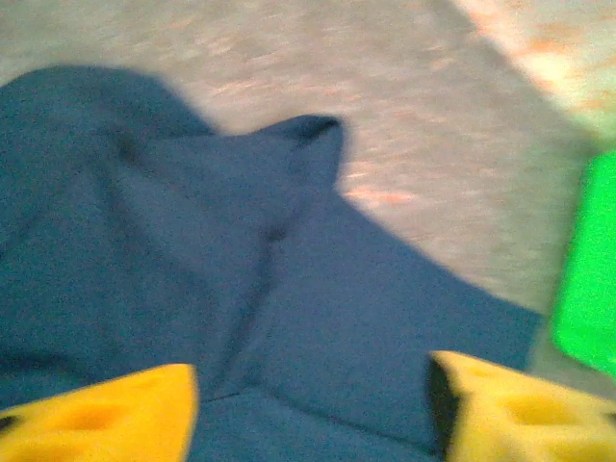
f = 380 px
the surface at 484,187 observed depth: 44.6 cm
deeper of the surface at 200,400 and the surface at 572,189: the surface at 572,189
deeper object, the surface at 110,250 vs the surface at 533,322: the surface at 533,322
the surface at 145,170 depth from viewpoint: 26.6 cm
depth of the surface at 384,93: 37.1 cm
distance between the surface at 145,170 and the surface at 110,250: 6.0 cm
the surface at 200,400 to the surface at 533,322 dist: 43.4 cm
